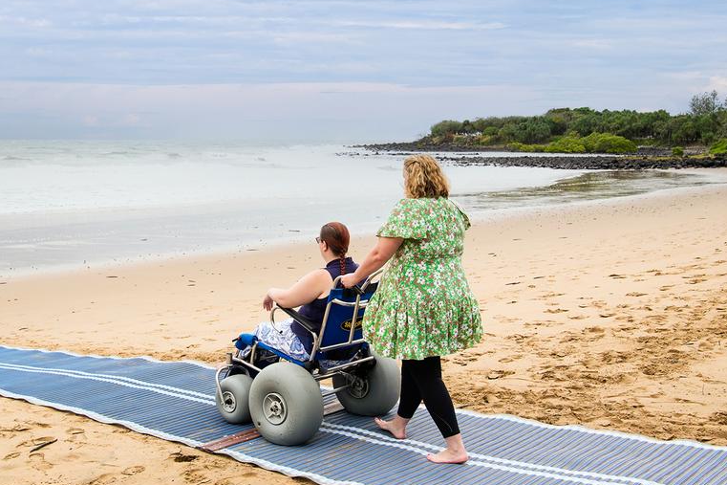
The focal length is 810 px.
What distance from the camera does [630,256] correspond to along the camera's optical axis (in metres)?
10.5

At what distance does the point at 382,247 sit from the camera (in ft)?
12.7

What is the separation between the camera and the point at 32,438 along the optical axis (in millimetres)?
4468

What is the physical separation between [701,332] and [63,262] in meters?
8.98

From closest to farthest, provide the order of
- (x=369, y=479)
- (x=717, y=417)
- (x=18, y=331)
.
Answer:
(x=369, y=479) → (x=717, y=417) → (x=18, y=331)

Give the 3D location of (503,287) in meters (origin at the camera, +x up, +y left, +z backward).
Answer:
(-0.50, -1.57, -9.07)

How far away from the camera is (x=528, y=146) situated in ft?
260

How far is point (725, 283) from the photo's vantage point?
805 centimetres

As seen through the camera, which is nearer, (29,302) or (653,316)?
(653,316)

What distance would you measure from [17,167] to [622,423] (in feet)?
136

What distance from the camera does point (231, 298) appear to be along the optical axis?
923cm

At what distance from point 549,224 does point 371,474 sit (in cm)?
1261

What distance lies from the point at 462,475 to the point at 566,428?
0.93m

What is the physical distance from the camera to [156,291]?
386 inches

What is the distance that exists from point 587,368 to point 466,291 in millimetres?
2140

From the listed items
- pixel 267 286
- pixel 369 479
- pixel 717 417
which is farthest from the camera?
pixel 267 286

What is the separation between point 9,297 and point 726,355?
7741mm

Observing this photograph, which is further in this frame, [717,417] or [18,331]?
[18,331]

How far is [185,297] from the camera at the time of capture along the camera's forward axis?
942cm

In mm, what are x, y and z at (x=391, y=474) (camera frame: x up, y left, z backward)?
(-1143, -136, -3972)

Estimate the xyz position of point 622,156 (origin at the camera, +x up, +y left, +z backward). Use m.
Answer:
(5.74, -17.28, -54.18)

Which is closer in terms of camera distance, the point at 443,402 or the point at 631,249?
the point at 443,402

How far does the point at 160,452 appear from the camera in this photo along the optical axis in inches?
169
